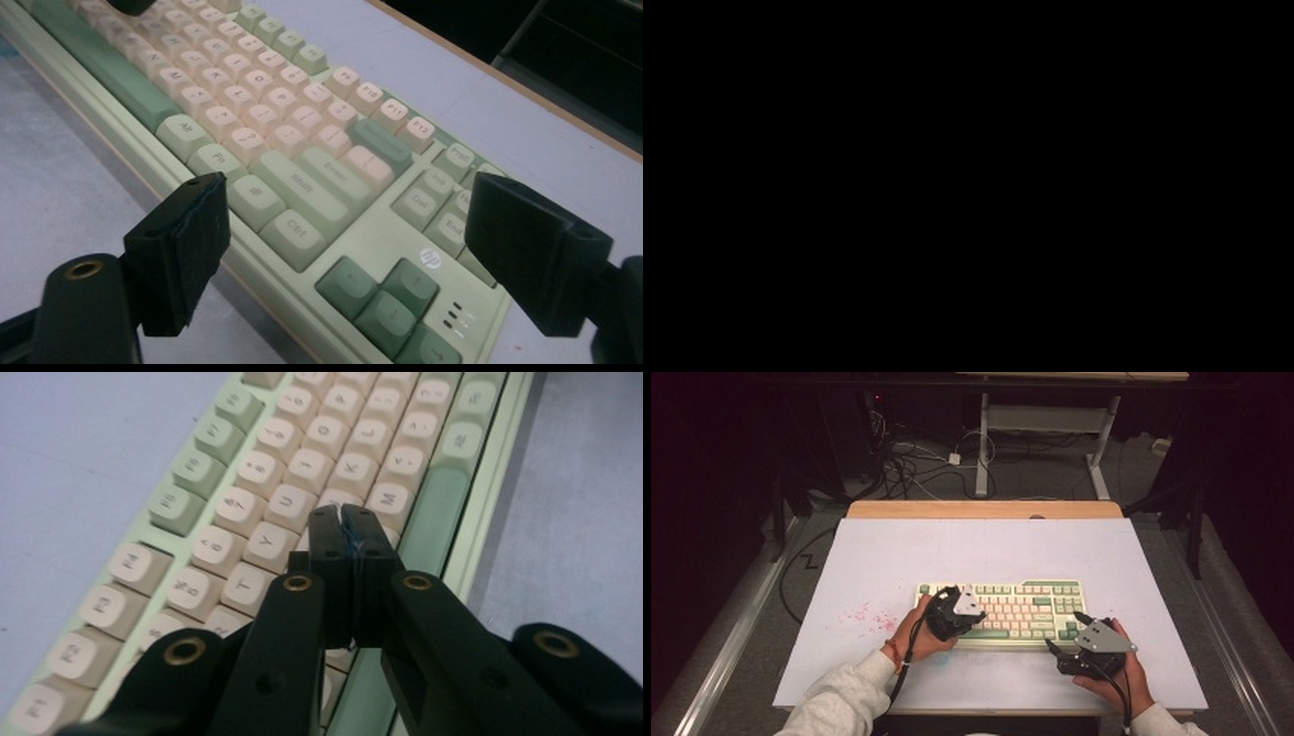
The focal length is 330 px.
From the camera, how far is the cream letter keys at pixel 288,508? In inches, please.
The depth is 5.2 inches.
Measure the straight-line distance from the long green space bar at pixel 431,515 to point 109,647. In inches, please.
It's about 5.1 inches.
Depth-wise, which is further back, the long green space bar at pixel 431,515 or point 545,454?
Point 545,454 lies farther out.
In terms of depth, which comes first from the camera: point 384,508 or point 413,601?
I'd say point 413,601.
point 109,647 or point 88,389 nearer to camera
Point 109,647 is the nearer one.
